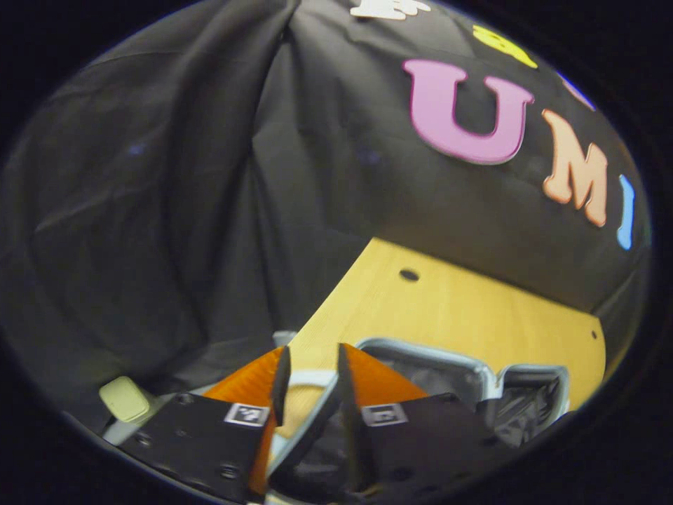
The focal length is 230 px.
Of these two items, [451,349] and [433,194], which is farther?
[433,194]

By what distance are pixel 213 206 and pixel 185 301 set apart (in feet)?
1.100

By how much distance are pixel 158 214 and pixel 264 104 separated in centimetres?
44.4

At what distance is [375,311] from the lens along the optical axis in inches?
15.80

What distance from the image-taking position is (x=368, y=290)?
18.00 inches

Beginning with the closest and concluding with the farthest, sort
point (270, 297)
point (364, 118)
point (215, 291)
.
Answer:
point (364, 118) → point (215, 291) → point (270, 297)

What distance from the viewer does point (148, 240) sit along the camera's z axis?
396 millimetres

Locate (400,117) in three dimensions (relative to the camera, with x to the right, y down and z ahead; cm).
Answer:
(16.7, -37.6, 44.4)

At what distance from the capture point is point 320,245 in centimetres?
73.7

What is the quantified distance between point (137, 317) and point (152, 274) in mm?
154

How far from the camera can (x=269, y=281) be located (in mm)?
802

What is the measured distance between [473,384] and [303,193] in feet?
2.146

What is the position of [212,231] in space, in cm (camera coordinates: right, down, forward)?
(-34.2, -6.8, 55.4)

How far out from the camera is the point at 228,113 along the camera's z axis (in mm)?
427

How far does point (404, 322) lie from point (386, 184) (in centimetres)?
39.0

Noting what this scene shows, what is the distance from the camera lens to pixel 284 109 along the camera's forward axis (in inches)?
19.63

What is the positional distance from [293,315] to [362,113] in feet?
2.890

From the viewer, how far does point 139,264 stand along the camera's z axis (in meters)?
0.389

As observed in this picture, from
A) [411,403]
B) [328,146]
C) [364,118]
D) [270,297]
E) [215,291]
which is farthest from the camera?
[270,297]

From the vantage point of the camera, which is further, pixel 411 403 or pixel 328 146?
pixel 328 146

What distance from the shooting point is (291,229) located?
706mm

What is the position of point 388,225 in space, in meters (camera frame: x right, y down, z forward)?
(0.148, -0.087, 0.625)

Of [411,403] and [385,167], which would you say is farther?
[385,167]
